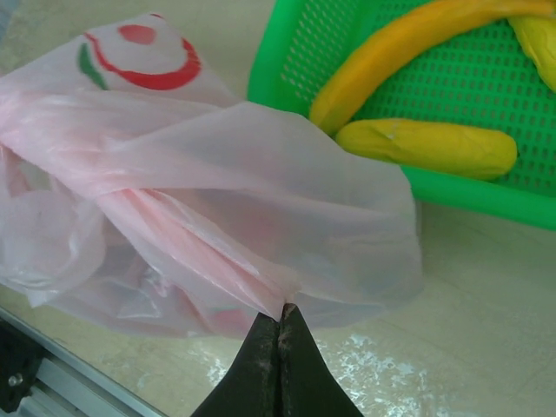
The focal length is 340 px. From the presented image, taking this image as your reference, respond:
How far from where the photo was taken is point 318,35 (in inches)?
10.76

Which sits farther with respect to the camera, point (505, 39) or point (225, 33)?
point (225, 33)

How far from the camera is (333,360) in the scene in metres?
0.272

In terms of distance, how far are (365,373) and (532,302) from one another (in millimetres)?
129

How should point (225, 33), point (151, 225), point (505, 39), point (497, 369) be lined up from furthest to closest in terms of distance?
point (225, 33) → point (505, 39) → point (497, 369) → point (151, 225)

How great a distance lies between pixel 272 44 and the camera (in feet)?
0.792

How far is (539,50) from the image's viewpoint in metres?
0.246

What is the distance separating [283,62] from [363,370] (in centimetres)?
23.9

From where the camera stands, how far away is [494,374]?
0.768 feet

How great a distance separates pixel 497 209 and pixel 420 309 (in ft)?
0.371

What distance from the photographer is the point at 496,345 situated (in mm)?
238

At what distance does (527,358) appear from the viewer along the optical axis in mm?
230

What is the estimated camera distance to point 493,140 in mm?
229

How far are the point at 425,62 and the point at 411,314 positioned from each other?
8.27 inches

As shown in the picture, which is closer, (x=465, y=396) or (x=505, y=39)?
(x=465, y=396)

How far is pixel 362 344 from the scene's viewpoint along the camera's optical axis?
267 millimetres

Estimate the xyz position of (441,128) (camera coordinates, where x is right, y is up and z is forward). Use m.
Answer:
(0.116, 0.055, 0.238)

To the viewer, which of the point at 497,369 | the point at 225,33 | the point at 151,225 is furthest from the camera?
the point at 225,33

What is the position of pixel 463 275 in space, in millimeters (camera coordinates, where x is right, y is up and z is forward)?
(140, -52, 254)

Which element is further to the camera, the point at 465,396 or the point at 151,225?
the point at 465,396

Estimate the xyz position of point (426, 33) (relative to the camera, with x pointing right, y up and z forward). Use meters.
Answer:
(0.120, 0.139, 0.272)

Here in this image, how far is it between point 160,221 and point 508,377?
0.850 ft

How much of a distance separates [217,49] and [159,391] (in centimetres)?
35.8
